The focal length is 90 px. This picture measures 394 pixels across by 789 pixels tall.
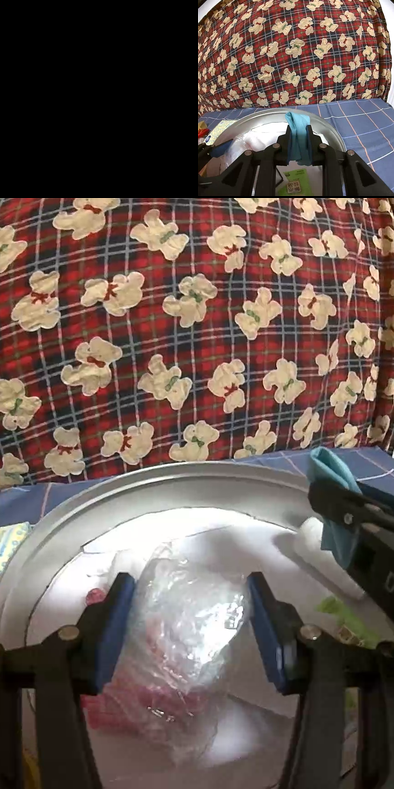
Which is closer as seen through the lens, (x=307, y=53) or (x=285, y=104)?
(x=307, y=53)

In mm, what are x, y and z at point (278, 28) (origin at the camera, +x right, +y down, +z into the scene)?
(-68, -259, 270)

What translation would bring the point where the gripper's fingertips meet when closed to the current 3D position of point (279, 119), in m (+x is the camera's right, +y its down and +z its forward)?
(-0.052, 0.018, 0.134)

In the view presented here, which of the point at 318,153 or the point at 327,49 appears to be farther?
the point at 327,49

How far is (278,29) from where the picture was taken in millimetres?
272

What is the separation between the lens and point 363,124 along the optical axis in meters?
0.224

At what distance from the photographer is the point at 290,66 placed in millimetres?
339

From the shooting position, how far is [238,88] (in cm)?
36.8

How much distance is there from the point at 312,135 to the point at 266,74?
0.317 metres

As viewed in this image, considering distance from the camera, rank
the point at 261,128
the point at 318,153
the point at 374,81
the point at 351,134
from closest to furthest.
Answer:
the point at 318,153 < the point at 351,134 < the point at 261,128 < the point at 374,81

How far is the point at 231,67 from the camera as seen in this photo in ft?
1.056

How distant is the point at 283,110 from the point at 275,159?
194 mm

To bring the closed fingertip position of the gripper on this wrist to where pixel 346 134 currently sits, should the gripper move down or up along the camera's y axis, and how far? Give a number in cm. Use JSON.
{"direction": "down", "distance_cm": 5.3}

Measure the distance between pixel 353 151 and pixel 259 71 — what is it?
37.6cm

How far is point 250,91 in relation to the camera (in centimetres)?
37.9

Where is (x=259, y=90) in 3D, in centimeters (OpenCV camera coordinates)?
(-15.9, -3.5, 37.7)

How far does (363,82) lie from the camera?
1.109 feet

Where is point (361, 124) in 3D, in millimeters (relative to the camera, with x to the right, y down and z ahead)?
(204, 81, 225)

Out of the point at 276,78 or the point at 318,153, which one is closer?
the point at 318,153

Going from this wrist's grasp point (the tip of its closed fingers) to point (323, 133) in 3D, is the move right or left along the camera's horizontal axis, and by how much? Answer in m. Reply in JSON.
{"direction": "right", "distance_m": 0.055}

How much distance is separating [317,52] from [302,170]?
0.358m

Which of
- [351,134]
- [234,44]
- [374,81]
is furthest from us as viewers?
[374,81]

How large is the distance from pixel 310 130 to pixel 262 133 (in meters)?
0.184

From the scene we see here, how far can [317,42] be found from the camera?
298mm

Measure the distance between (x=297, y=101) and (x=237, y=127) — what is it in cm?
26.7

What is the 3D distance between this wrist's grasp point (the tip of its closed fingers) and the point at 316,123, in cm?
9.1

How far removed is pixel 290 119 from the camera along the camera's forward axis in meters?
0.113
